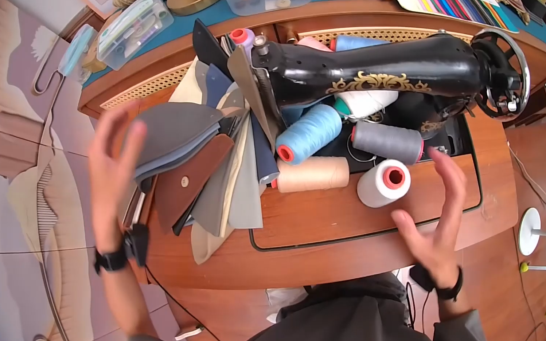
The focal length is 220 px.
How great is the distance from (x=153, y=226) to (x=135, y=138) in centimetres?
23.0

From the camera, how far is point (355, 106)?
298 mm

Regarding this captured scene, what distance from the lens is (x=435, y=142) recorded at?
16.22 inches

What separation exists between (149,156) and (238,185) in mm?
176

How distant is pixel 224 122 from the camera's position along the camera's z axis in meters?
0.34

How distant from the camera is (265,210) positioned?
348 mm

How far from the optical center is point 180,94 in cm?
38.7

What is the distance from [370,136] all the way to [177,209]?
0.33m

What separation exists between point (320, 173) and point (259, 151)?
89 mm

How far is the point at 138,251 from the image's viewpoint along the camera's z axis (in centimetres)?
26.3

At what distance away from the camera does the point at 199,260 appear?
1.125ft

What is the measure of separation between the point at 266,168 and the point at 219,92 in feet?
0.52

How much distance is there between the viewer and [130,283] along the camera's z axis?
0.836 ft

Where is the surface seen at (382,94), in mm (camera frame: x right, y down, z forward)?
(161, -114, 290)

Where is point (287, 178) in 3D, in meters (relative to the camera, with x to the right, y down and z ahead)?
(0.019, 0.011, 0.305)

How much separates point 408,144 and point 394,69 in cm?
13.5

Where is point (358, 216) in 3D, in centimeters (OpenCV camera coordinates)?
(13.0, 7.0, 31.9)

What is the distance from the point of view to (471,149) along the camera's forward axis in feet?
0.96
